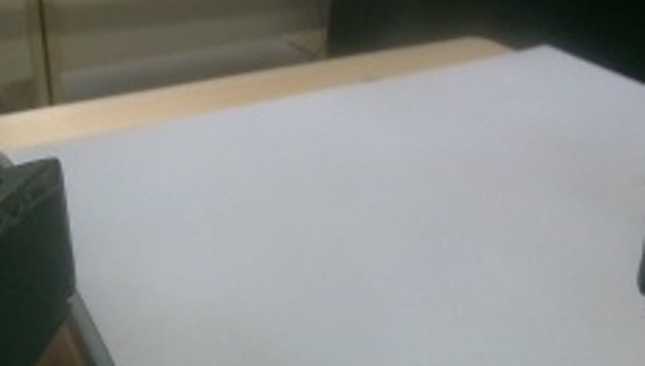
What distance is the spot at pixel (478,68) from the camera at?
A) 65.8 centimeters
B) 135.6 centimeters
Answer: A
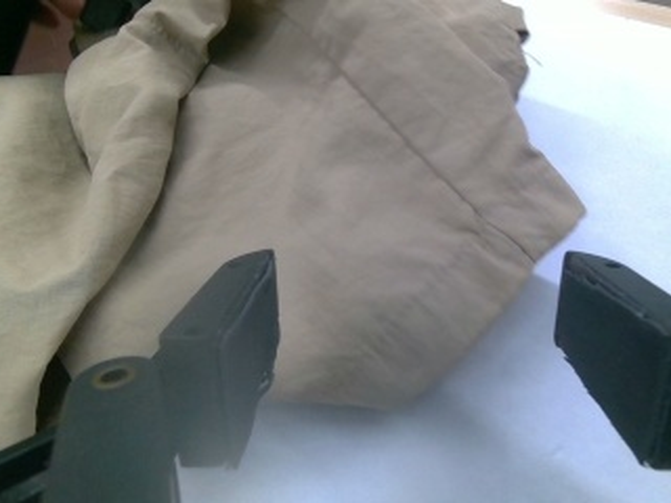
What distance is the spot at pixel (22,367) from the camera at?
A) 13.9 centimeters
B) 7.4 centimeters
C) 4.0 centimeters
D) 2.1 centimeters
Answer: A
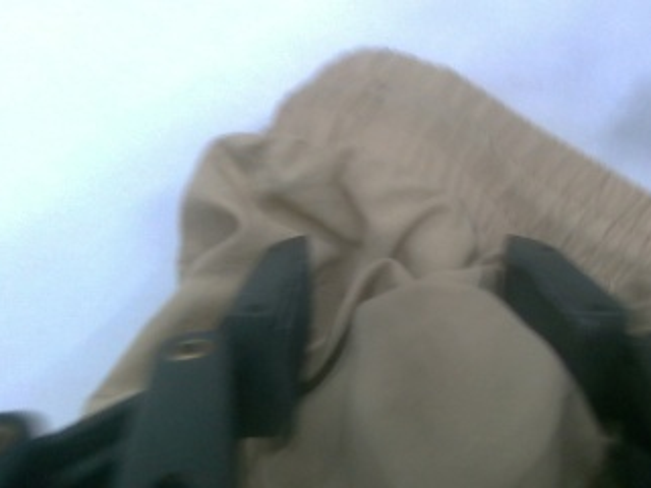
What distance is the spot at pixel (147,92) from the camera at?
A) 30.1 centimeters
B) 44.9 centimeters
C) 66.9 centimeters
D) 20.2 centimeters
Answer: D
